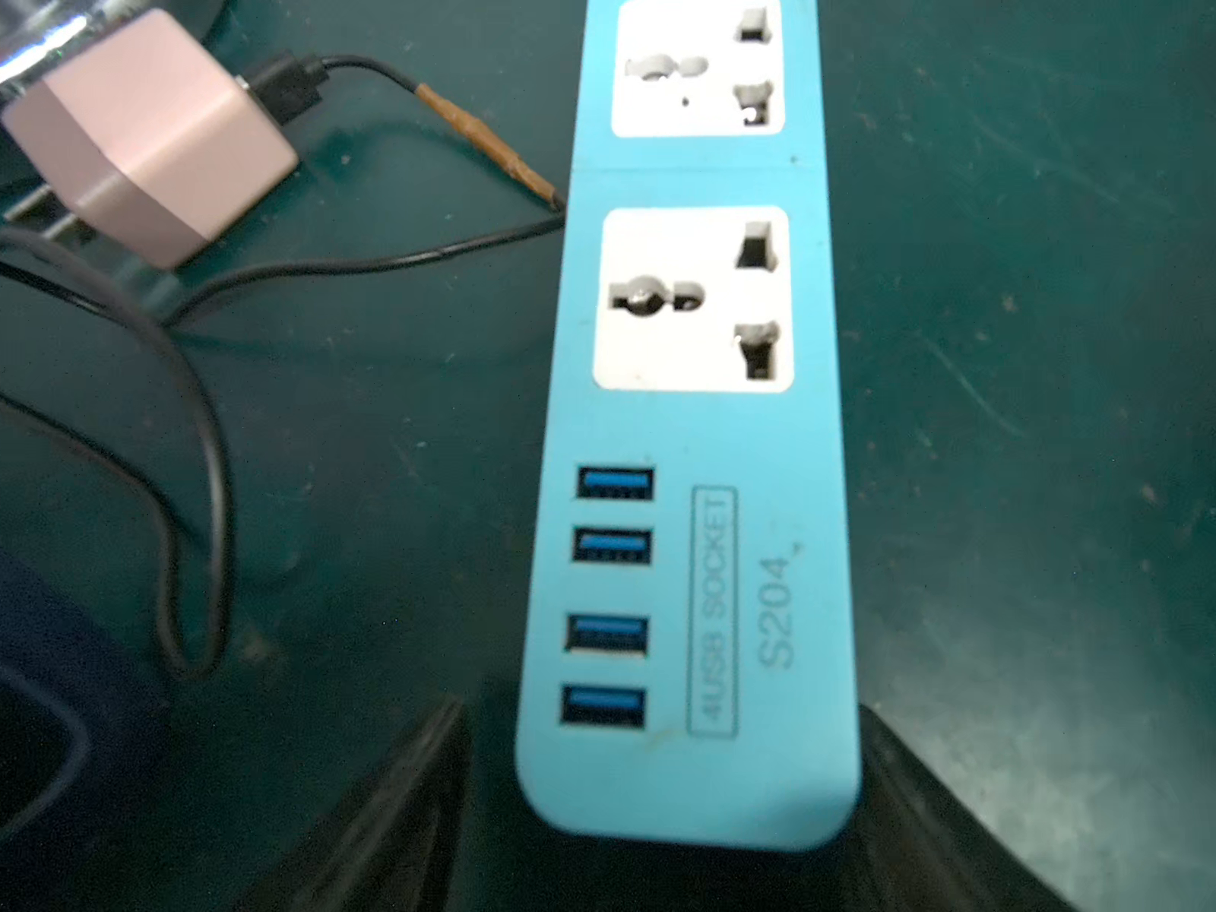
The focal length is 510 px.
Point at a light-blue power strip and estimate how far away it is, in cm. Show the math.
Position in the image: (692, 441)
Opposite edges: (546, 425), (841, 425)
Size in pixels = 841 − 546 = 295 px
True size ≈ 4.6 cm
Distance = focal length × true size ÷ size in pixels = 510 × 4.6 ÷ 295 = 8.0 cm
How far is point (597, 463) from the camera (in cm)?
8.0
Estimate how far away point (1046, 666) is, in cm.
9.4
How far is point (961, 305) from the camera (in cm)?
11.3
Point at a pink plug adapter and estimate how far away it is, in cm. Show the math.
Position in the image: (149, 135)
Opposite edges: (70, 209), (227, 71)
Size in pixels = √((227 − 70)² + (209 − 71)²) = 209 px
True size ≈ 4.7 cm
Distance = focal length × true size ÷ size in pixels = 510 × 4.7 ÷ 209 = 11.5 cm
